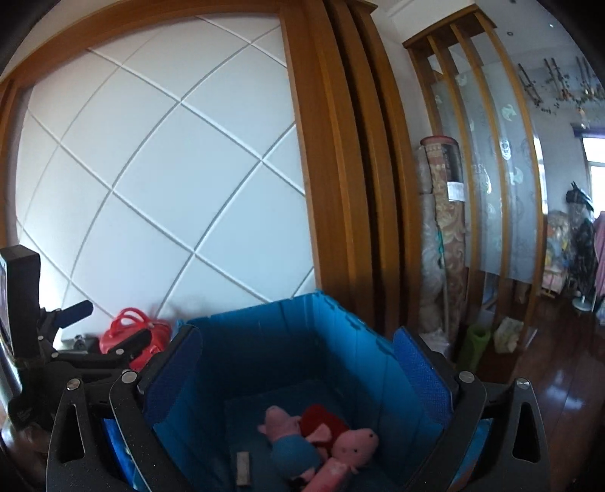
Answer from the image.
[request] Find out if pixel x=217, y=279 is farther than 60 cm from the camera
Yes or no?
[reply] Yes
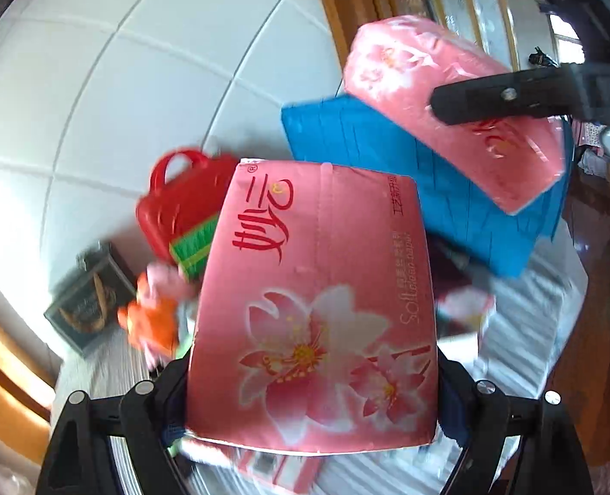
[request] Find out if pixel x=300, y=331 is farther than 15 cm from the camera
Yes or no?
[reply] No
